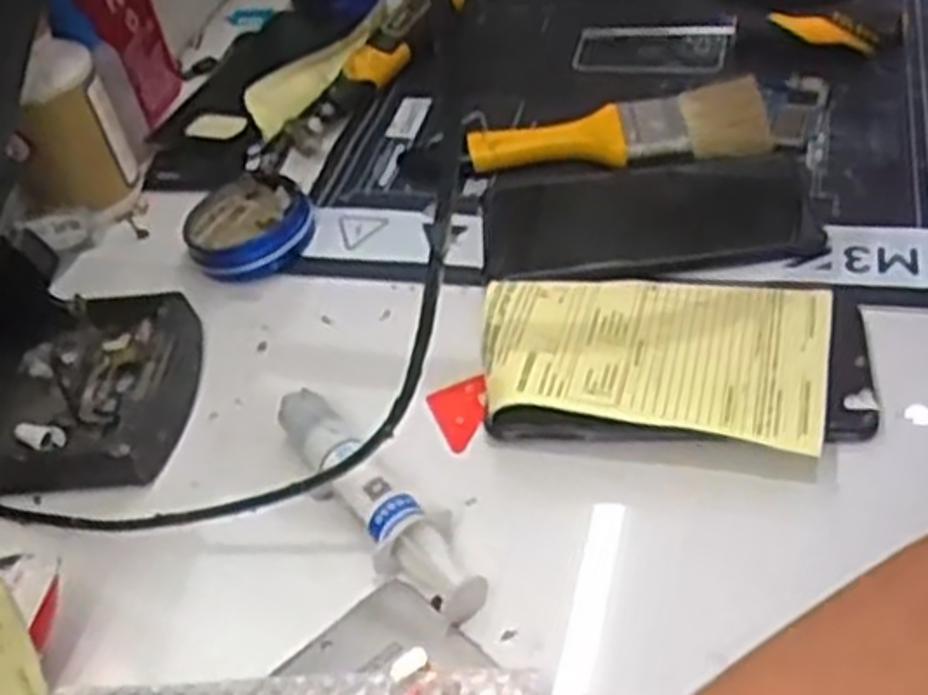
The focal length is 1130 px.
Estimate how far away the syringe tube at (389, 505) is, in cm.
44.8
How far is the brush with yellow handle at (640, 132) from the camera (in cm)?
62.0
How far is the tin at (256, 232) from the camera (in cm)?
59.0
